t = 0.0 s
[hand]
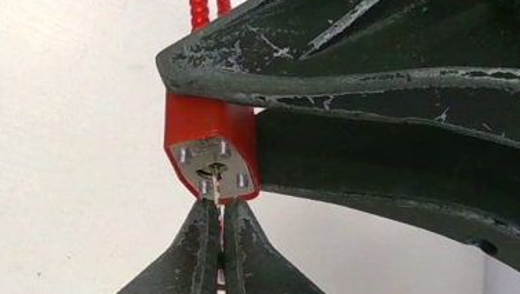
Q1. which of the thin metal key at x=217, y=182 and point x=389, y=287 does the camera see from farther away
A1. Point x=389, y=287.

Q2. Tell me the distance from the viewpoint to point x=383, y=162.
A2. About 0.159 m.

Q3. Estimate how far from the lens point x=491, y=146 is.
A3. About 0.156 m.

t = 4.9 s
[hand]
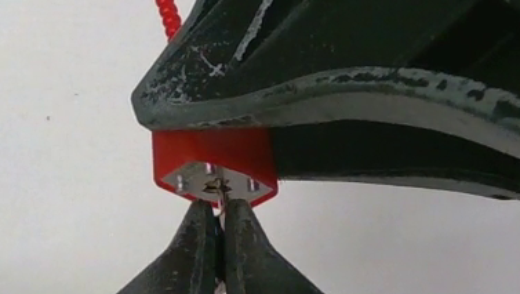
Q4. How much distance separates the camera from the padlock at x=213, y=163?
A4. About 0.143 m.

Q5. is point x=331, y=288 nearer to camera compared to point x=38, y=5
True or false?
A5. False.

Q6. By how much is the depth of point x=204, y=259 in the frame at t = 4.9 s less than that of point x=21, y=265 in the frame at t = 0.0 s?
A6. 0.262 m.

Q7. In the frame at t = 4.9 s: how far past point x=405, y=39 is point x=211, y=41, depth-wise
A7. About 0.039 m.

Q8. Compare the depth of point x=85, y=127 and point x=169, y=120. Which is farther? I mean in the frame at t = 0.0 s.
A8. Point x=85, y=127.

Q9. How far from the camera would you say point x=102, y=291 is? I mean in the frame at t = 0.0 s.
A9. About 0.401 m.

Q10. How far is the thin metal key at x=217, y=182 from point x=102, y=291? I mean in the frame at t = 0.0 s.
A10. About 0.283 m.

